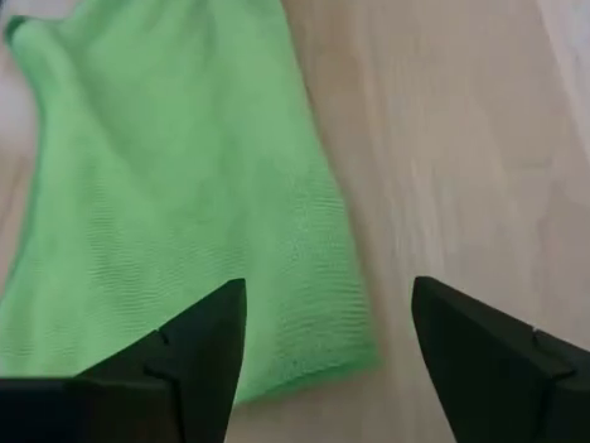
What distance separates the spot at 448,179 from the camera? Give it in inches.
6.0

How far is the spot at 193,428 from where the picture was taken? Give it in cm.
6.5

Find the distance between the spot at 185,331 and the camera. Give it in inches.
2.9

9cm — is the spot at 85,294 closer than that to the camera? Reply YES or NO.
NO

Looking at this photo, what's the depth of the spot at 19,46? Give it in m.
0.281

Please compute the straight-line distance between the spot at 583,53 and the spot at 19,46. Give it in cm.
33.2

